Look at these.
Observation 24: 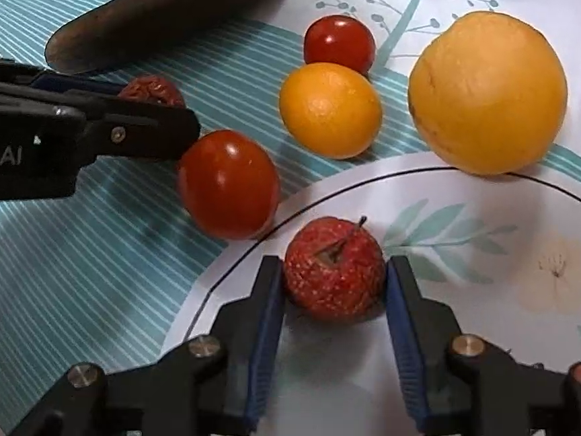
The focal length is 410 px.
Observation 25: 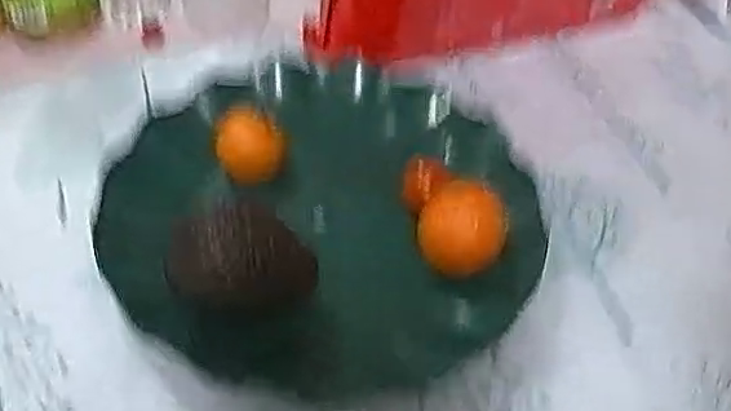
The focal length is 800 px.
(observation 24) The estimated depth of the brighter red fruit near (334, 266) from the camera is 4.2 inches.
